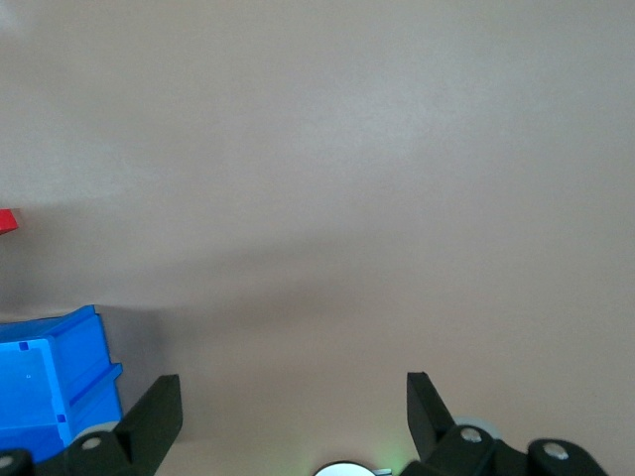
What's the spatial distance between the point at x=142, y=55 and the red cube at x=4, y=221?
364 millimeters

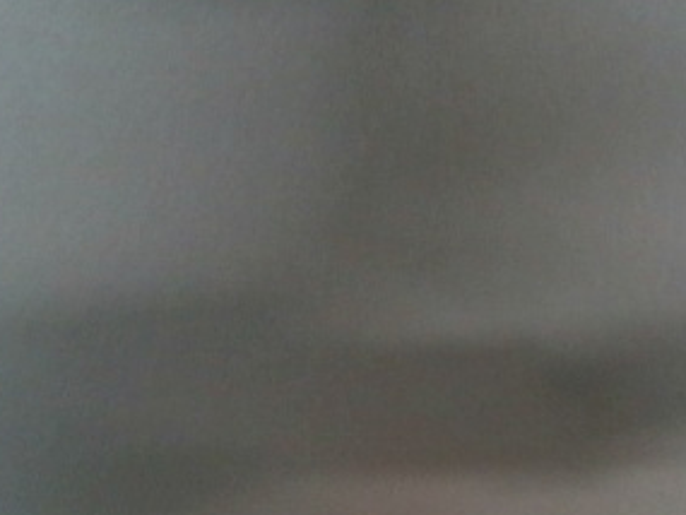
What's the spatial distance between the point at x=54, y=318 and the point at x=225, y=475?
52 millimeters

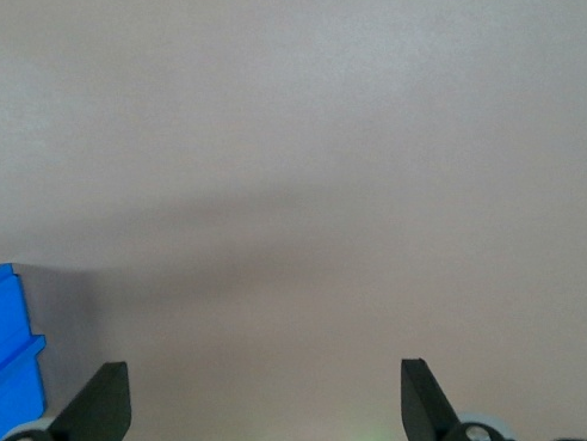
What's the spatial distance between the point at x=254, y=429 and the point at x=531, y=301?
460 millimeters

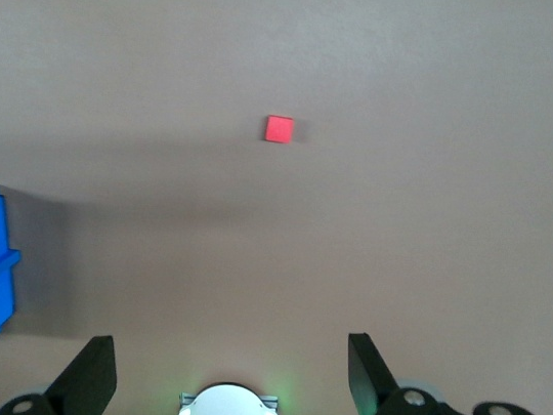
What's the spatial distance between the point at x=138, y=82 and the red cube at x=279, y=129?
225 millimeters

